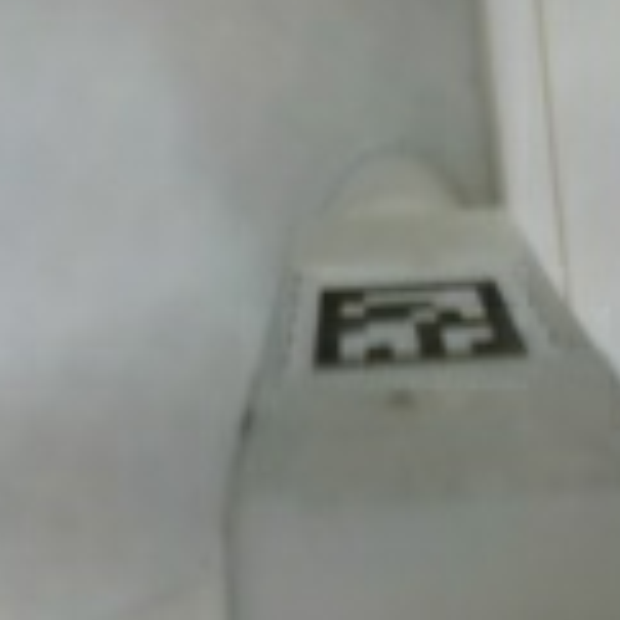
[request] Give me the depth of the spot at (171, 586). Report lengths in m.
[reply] 0.154 m
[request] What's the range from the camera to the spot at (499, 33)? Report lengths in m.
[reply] 0.111 m
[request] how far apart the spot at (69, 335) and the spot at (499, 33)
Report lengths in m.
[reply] 0.083 m
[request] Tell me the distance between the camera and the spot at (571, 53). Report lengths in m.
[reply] 0.110 m
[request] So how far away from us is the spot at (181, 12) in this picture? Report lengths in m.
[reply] 0.140 m
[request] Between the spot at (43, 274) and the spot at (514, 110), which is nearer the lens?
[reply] The spot at (514, 110)
